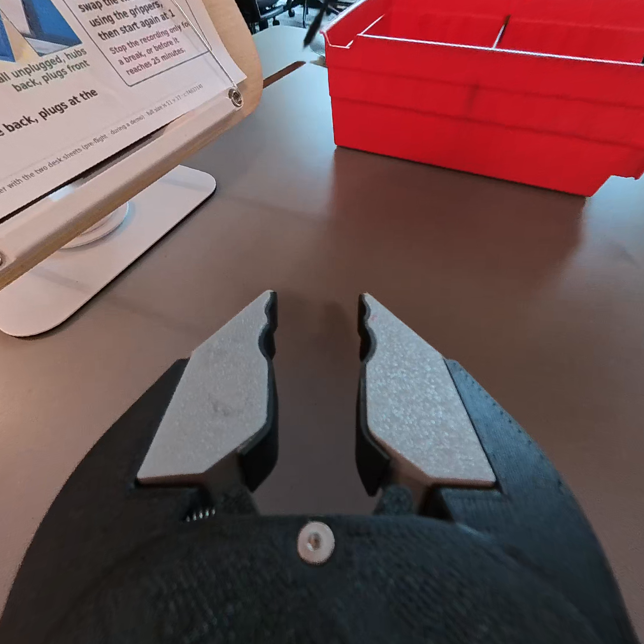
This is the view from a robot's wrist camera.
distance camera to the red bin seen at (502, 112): 273mm.
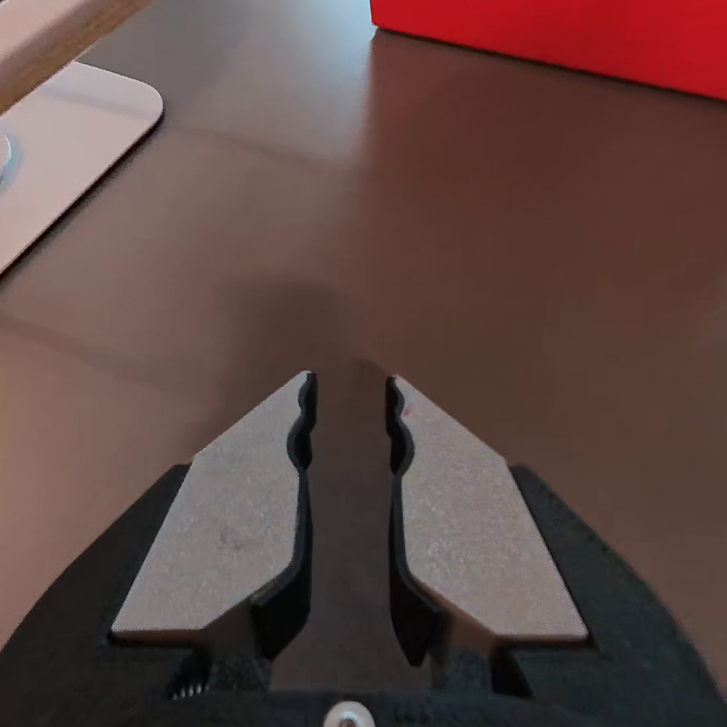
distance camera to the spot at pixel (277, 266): 222mm.
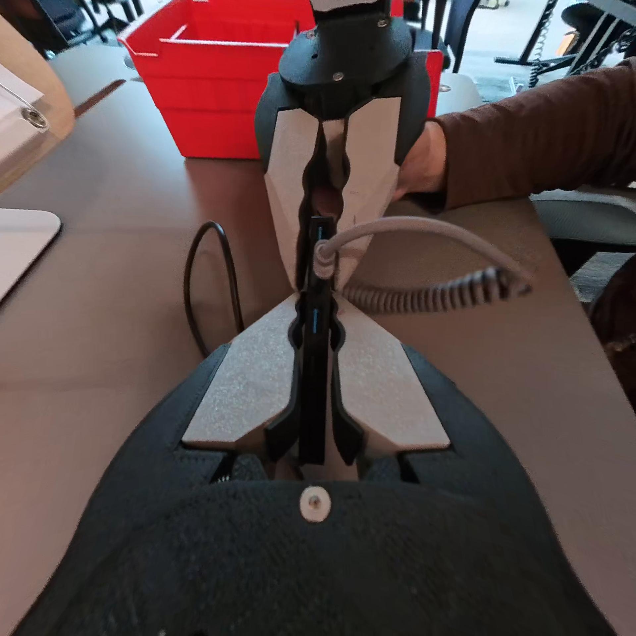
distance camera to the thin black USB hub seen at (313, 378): 112mm.
